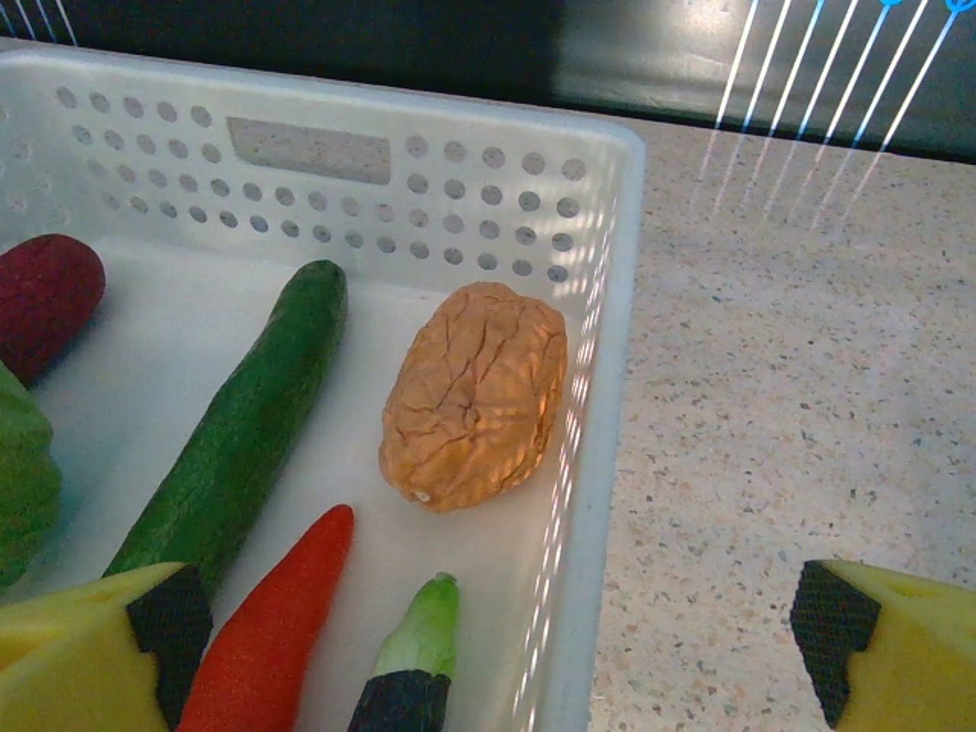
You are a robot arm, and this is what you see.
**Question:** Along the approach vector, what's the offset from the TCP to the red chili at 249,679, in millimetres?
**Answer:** Around 24 millimetres.

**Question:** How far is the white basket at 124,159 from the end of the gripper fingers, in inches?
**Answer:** Around 10 inches.

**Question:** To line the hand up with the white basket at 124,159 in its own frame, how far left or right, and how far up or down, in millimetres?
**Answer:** Left: 160 millimetres / up: 42 millimetres.

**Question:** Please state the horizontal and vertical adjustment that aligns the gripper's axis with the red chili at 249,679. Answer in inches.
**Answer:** Left: 2 inches / down: 2 inches.

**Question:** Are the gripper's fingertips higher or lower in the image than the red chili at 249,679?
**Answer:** Higher.

